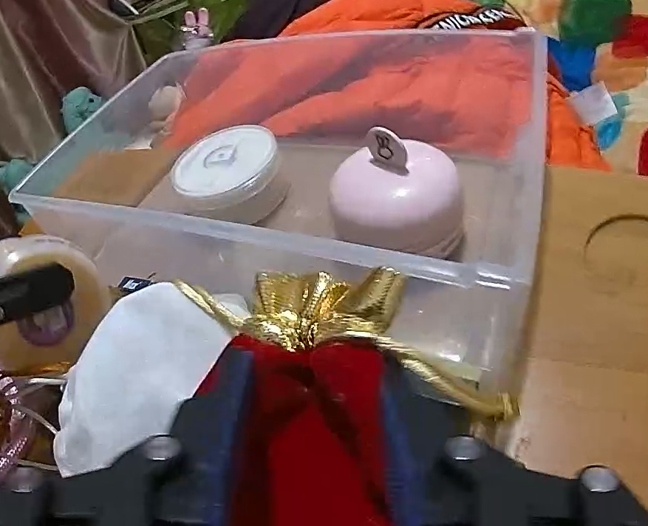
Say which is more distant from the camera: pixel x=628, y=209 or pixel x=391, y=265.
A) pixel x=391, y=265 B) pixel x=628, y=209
B)
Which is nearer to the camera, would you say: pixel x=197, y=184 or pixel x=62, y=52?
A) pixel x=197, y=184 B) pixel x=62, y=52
A)
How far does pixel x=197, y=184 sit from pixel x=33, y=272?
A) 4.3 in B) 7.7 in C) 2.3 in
A)
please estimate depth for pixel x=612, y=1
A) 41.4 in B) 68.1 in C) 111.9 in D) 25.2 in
D)
